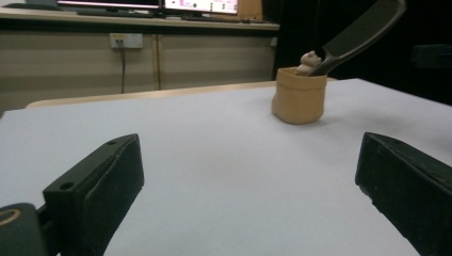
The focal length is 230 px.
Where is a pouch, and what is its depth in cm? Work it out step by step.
Position in the image: (299, 96)
Edges: (294, 124), (303, 76)
Size in pixels = √((303 - 294)² + (124 - 76)²) = 49 px
Physical size ≈ 7.6 cm
Depth = focal length × physical size / size in pixels = 230 × 7.6 / 49 = 35.7 cm
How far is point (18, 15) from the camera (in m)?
1.068
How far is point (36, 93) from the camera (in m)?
1.236
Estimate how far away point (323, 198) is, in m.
0.224
